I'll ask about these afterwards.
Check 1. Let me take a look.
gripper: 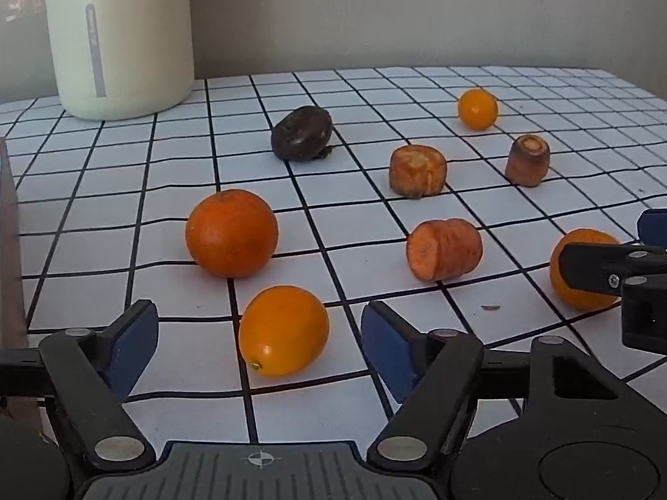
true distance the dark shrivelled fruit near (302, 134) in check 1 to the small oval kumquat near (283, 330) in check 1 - 17 cm
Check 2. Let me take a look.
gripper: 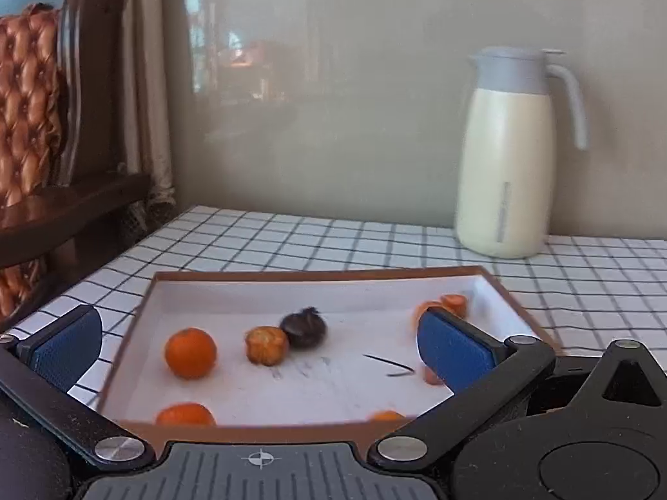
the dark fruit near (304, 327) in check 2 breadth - 3 cm
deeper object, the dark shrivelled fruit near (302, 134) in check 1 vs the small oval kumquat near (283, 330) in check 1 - The dark shrivelled fruit
